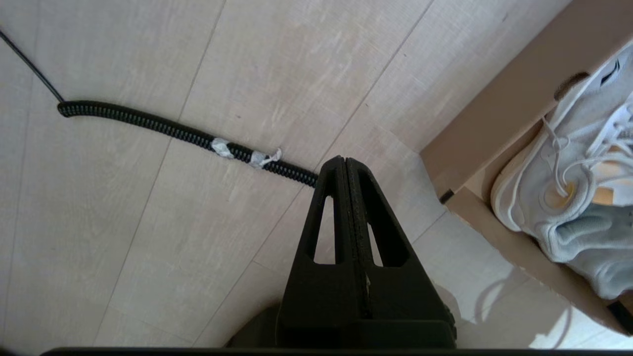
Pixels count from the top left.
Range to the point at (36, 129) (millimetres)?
490 millimetres from the camera.
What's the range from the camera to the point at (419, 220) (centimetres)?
The depth is 48 centimetres.
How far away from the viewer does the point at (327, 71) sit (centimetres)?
Estimated at 39 centimetres.
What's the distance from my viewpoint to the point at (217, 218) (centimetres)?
I'd estimate 53 centimetres.
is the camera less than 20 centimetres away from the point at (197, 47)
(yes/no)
No
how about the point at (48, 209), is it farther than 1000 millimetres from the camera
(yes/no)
No
